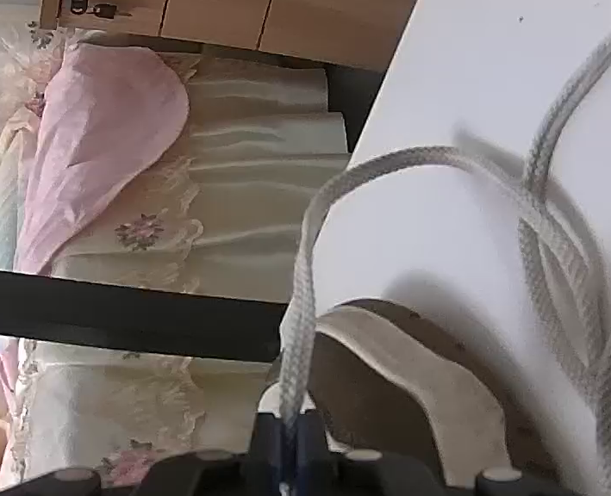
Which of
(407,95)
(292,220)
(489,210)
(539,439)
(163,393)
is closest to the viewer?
(539,439)

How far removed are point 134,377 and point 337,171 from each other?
0.426m

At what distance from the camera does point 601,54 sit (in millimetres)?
160

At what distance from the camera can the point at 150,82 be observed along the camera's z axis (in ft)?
3.223

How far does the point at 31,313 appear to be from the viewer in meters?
0.367

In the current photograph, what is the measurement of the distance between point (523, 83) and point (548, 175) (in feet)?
0.110

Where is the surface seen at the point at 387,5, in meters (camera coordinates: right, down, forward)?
(0.125, -0.367, 0.920)

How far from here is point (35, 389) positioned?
57.8 cm

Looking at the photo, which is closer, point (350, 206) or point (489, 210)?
point (489, 210)

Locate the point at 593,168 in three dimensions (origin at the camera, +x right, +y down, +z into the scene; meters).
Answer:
(0.080, -0.023, 0.165)

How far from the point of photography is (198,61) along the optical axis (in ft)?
3.515

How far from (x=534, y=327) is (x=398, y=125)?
123mm

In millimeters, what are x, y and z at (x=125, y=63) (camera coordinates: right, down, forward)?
(-303, -316, 1032)

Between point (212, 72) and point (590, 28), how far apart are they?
3.086ft

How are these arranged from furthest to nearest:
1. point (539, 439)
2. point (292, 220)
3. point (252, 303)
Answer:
point (292, 220)
point (252, 303)
point (539, 439)

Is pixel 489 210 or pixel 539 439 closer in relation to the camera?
pixel 539 439

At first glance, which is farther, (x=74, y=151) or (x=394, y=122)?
(x=74, y=151)

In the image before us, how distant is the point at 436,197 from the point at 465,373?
7.5cm

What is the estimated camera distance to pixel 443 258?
23.6 cm

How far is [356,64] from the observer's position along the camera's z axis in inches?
38.31

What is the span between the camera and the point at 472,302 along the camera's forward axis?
215 mm

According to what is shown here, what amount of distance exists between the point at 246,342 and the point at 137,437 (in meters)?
0.190

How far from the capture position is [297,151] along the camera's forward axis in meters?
0.897
